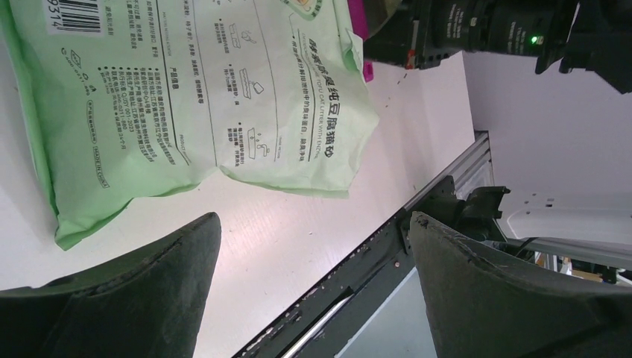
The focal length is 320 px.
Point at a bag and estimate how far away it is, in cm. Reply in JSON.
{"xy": [178, 89], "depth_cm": 22.2}
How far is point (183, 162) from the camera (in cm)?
23.9
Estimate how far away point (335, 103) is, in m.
0.272
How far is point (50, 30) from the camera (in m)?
0.207
